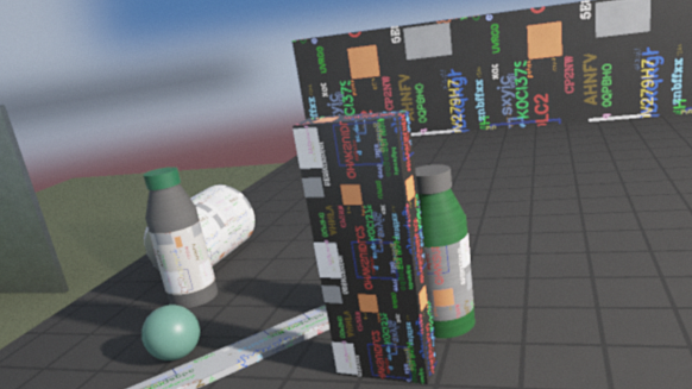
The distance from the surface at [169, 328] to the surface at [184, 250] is 110mm.
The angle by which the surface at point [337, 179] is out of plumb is 0 deg.
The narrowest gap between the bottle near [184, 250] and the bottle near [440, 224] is 212mm.
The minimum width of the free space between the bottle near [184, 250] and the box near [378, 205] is 191mm.
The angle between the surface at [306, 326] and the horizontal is 2 deg.
